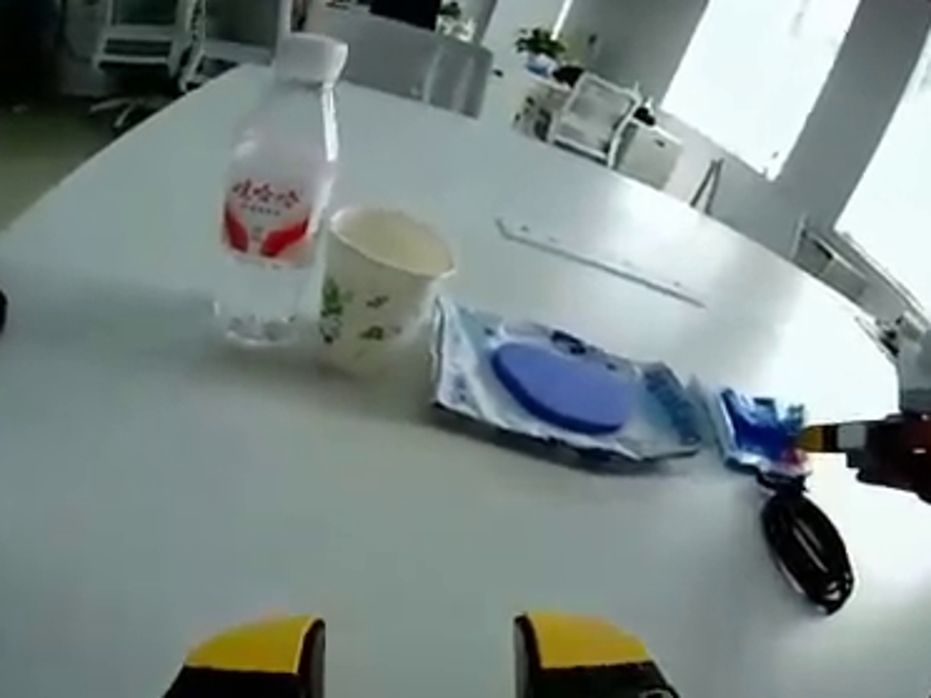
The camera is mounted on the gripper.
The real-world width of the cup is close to 61 millimeters.
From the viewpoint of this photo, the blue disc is 342 millimeters away.
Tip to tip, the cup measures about 93 millimeters.
